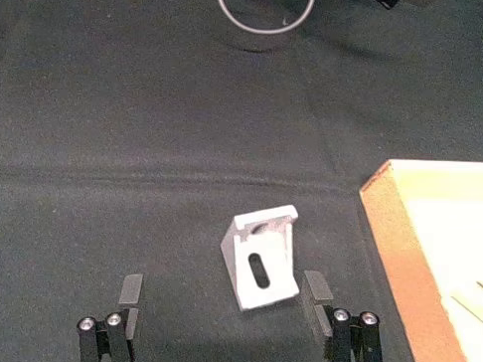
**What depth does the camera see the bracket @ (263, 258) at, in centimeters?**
~22.9 cm

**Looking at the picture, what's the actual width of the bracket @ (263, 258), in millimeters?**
~39 mm

